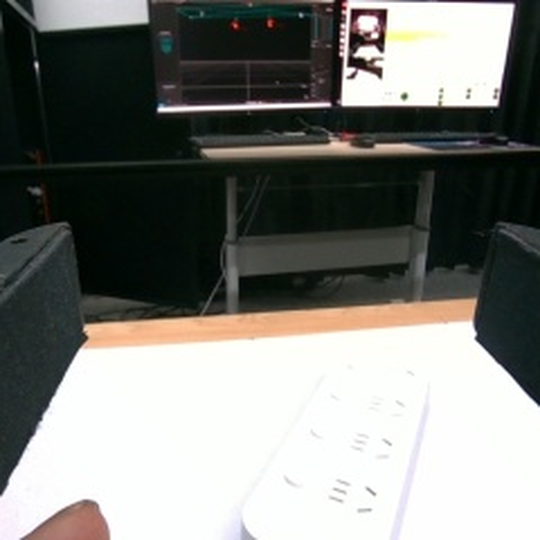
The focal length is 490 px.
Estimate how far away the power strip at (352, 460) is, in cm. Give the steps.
Real size ≈ 7.3 cm
Edge pixels: (281, 444), (410, 474)
Apparent size = √((410 − 281)² + (474 − 444)²) = 132 px
Distance = focal length × real size ÷ apparent size = 490 × 7.3 ÷ 132 = 27.1 cm
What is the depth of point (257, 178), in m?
2.430
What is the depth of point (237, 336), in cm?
51.0
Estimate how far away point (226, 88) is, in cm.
170.5
